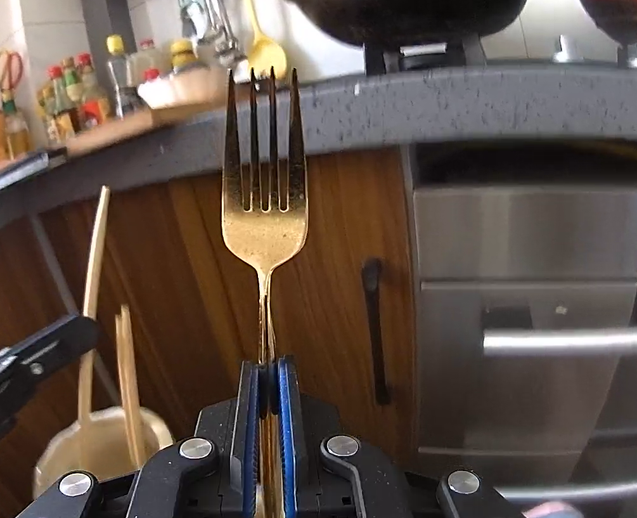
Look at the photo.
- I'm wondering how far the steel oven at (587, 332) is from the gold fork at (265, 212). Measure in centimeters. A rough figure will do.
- 26 cm
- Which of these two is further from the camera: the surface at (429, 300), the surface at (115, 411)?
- The surface at (429, 300)
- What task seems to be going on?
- Moving a held fork in a kitchen
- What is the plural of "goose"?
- Geese
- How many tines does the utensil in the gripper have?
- Four
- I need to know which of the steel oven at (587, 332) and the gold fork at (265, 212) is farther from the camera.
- The steel oven
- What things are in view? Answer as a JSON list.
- ["gold fork", "gripper", "chopsticks", "cup", "wooden cabinet", "black handle", "countertop", "bottles", "yellow spoon", "stove", "pan", "steel appliance"]
